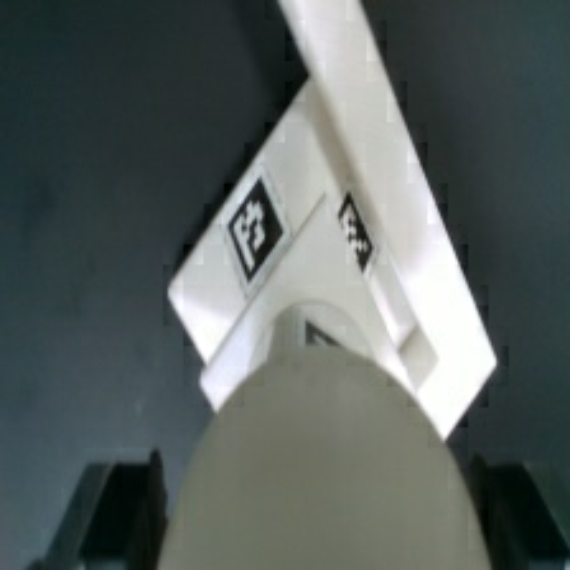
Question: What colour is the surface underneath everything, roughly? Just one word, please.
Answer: Black

Question: Depth estimate for the spot at column 433, row 375, please. Use meters. Number only.
Answer: 0.180

Question: Tell me if the spot at column 357, row 141 is nearer to the camera than 0.1 meters.
Answer: No

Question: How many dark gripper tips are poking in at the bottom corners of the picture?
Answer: Two

Question: closer to camera: the spot @ column 344, row 64 or the spot at column 131, row 118?
Answer: spot @ column 344, row 64

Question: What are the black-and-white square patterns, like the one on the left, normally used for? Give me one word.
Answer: Tracking

